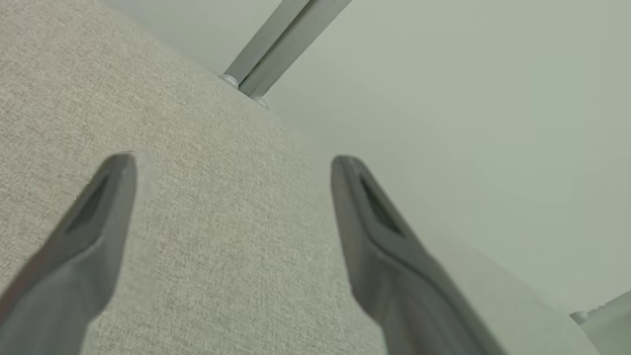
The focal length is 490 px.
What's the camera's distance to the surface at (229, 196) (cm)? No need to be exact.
Its depth is about 31 cm.

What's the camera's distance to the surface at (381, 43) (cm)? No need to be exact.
Its depth is about 74 cm.

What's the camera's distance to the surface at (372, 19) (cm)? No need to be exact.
Its depth is about 71 cm.

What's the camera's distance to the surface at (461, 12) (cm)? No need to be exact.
Its depth is about 72 cm.

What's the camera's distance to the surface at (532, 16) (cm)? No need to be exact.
Its depth is about 74 cm.

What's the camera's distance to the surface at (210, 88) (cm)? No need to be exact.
Its depth is about 40 cm.

